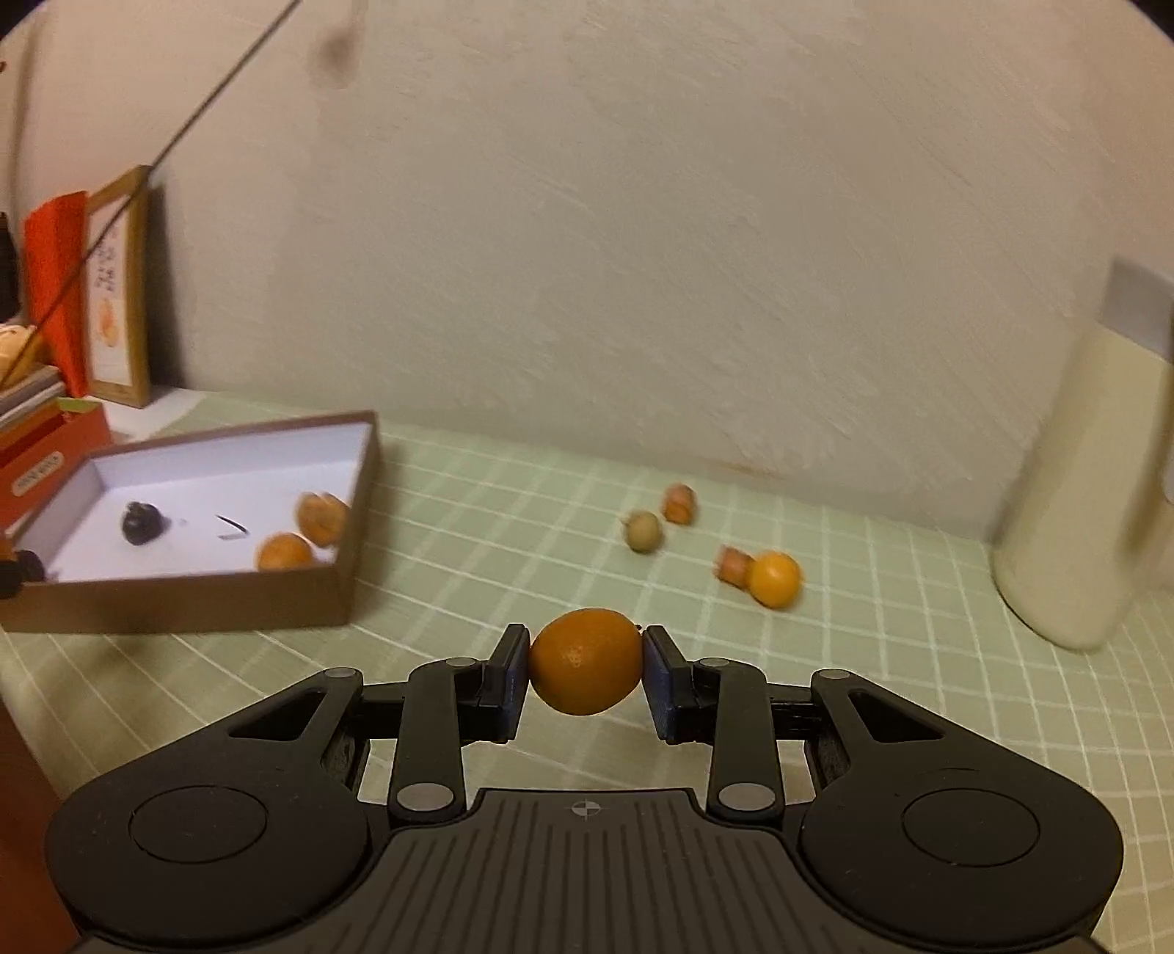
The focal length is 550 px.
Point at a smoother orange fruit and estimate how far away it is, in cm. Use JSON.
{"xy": [586, 649], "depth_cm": 12.9}
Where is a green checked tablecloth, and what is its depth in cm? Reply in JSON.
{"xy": [513, 543], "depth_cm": 37.1}
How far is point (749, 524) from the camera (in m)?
0.396
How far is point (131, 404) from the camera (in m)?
0.585
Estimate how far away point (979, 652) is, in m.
0.282
